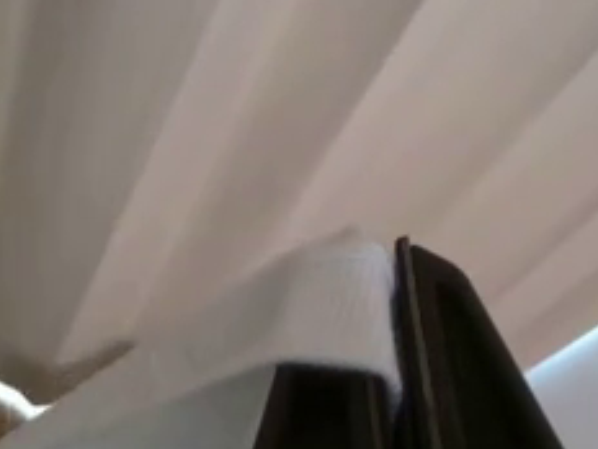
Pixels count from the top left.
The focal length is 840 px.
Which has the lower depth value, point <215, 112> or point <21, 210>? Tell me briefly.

point <215, 112>

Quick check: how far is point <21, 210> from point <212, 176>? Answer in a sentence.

I'd say 21.0cm.

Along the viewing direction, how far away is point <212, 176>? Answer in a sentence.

The depth is 86.1cm.

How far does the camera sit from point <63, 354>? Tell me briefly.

Roughly 112.8cm.

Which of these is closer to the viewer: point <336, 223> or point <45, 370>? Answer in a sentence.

Point <336, 223> is closest.

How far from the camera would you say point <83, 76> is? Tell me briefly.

About 72.1cm from the camera.

